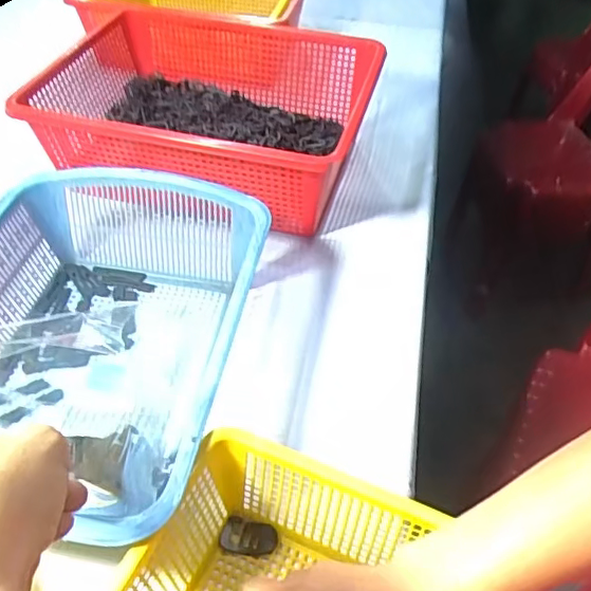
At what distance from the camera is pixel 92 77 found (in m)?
0.82

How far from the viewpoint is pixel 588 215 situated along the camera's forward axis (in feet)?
4.71

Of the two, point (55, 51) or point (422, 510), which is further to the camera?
point (55, 51)

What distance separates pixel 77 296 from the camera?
64.0 cm

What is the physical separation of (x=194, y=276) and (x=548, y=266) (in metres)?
1.33

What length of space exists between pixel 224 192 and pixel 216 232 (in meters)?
0.05

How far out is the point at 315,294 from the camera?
2.231ft

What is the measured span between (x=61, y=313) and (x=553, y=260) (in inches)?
56.16

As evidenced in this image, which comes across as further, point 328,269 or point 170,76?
point 170,76

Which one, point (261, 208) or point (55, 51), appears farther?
point (55, 51)

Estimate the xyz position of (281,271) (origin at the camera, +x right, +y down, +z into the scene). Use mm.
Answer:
(-15, -27, 675)

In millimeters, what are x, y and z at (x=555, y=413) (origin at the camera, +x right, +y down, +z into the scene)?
(399, 181, 912)

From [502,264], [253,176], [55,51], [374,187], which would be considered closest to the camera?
[253,176]

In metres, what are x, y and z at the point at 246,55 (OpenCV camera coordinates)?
(-0.067, -0.331, 0.834)

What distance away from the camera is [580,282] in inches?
67.28

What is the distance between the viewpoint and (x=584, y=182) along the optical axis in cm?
145.9

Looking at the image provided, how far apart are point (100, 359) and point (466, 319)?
127.5cm

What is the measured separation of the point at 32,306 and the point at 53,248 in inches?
2.73

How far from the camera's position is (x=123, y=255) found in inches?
26.29

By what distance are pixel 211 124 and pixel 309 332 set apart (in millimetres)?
327

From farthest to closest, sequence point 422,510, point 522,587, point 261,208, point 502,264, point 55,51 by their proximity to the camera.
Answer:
point 502,264, point 55,51, point 261,208, point 422,510, point 522,587

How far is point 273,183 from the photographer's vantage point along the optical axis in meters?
0.65

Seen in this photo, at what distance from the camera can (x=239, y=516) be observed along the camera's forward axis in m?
0.48
